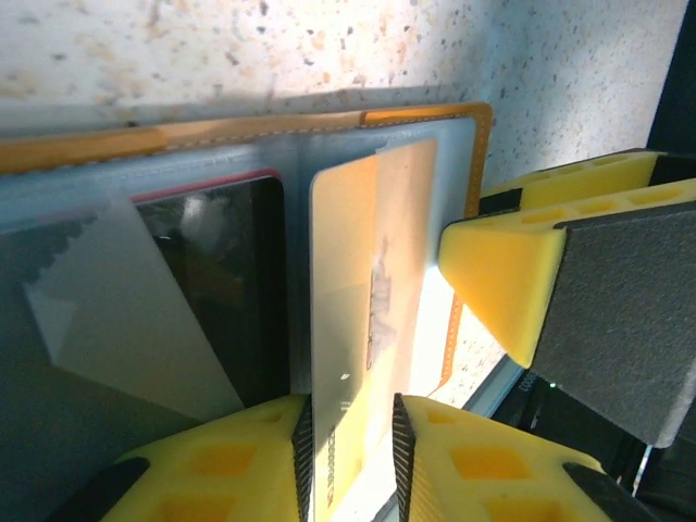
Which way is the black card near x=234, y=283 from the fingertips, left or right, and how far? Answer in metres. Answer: 0.022 m to the left
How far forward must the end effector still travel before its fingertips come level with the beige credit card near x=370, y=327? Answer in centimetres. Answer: 2.1 cm
